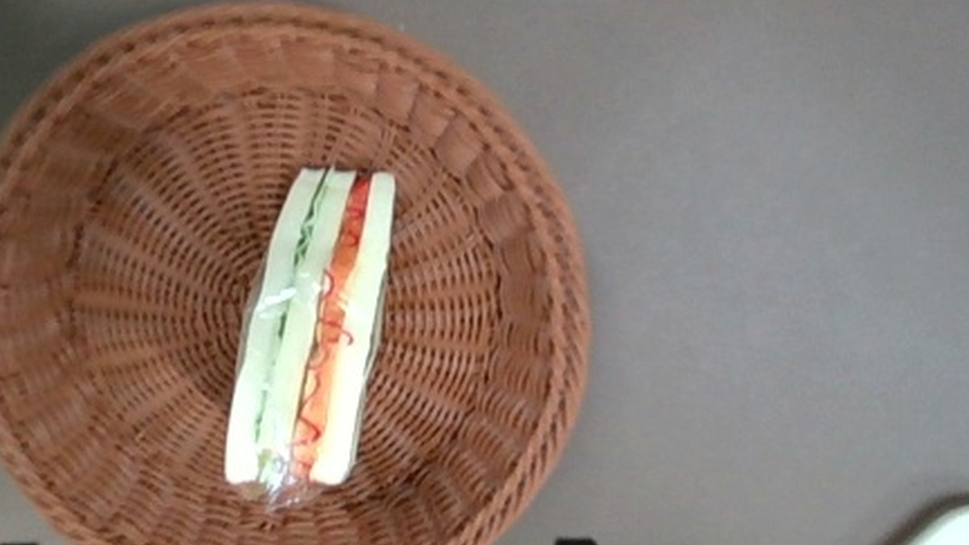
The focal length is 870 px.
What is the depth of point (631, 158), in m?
0.434
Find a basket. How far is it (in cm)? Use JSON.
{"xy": [90, 283], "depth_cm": 44.5}
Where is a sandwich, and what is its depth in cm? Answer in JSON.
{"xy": [317, 337], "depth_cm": 35.6}
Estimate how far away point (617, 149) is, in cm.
43.3
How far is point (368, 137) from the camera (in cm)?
42.5
